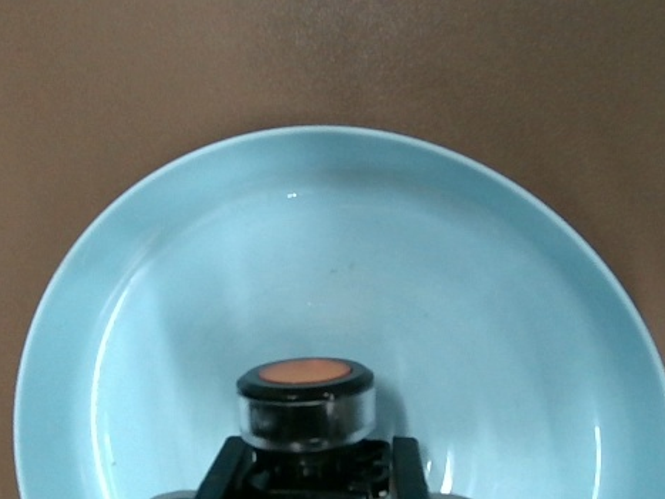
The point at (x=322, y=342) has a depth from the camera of 6.4 inches.
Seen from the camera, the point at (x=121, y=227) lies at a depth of 6.4 inches.
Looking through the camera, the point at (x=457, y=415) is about 6.1 inches away.
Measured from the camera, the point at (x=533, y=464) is 5.9 inches away.
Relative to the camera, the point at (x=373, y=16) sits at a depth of 6.3 inches.
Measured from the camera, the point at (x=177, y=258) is 6.6 inches away.
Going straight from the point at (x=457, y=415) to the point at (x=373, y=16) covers 4.6 inches.
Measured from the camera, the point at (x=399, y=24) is 6.3 inches away.
